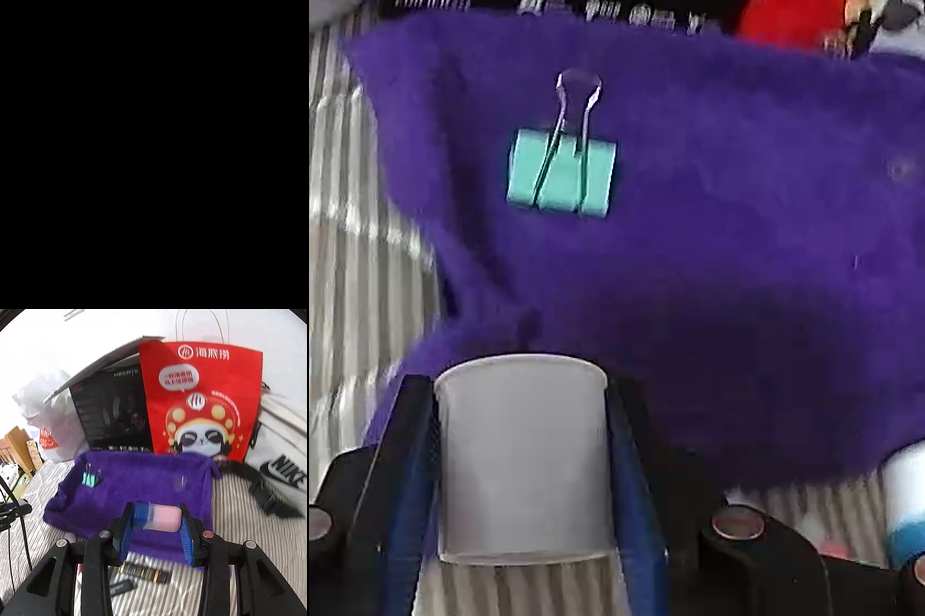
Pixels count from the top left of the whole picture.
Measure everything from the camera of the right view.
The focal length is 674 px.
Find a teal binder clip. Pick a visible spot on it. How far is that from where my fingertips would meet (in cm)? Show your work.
Where the fingertips would meet: at (515, 398), depth ≈ 13.1 cm
Teal binder clip: at (564, 171), depth ≈ 27.1 cm
Ahead = object depth − fingertip depth = 27.1 − 13.1 = 14.0 cm
Right of the fingertips ≈ 2.0 cm
Down from the fingertips ≈ -5.6 cm
Total distance = √(ahead² + right² + down²) = √(14.0² + 2.0² + (-5.6)²) = 15.2 cm
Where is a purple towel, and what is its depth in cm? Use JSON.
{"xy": [748, 252], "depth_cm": 27.9}
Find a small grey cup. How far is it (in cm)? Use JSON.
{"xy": [518, 456], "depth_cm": 9.7}
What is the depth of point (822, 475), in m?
0.209
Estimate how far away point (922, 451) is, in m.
0.200
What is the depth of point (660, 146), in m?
0.312
